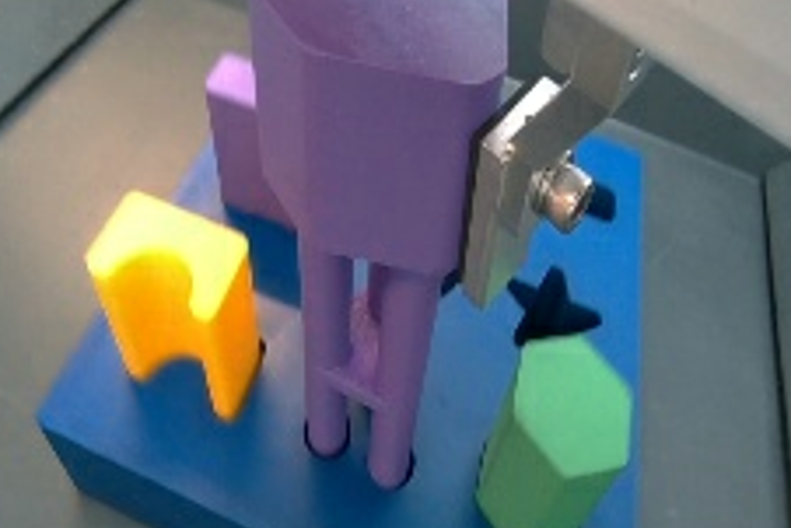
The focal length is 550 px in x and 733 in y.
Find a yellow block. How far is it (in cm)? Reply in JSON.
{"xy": [169, 284], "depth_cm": 19.8}
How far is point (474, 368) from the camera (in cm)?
23.7
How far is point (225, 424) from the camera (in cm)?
21.3
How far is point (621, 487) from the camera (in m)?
0.218
